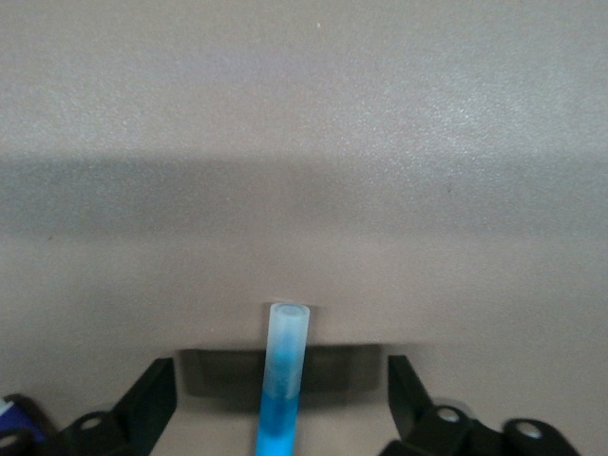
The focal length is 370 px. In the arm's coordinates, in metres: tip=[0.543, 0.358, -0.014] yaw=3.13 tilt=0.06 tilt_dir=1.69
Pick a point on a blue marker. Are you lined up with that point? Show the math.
Blue marker: pixel (288, 327)
Going straight down, the gripper lands at: (281, 363)
Error right in the picture: about 0.004 m
Error up in the picture: about 0.024 m
Picture right, in the arm's axes = (cos(yaw), sin(yaw)) = (cos(3.13), sin(3.13)) = (-1.000, 0.012)
Picture up, in the arm's axes = (-sin(yaw), cos(yaw)) = (-0.012, -1.000)
Move = error right * picture right + error up * picture up = 0.004 * (-1.000, 0.012) + 0.024 * (-0.012, -1.000) = (-0.004, -0.024) m
Target = tip + move = (0.543, 0.358) + (-0.004, -0.024) = (0.539, 0.334) m
Length of the move = sqrt((-0.004)^2 + (-0.024)^2) = 0.024 m
Lined up (within 0.02 m)? 0.024 >= 0.02, so no
